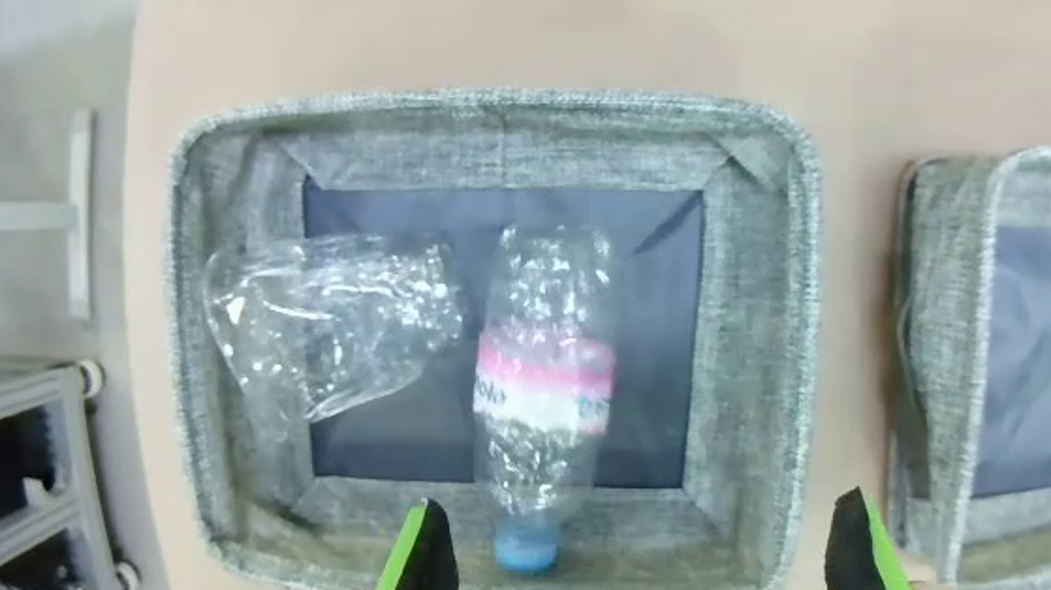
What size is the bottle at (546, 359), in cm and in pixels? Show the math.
Physical size ≈ 17.0 cm
Edges: (520, 569), (563, 226)
Apparent size = √((563 − 520)² + (569 − 226)²) = 346 px
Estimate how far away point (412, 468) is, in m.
0.359
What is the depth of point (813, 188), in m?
0.258
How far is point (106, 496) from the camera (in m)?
1.328
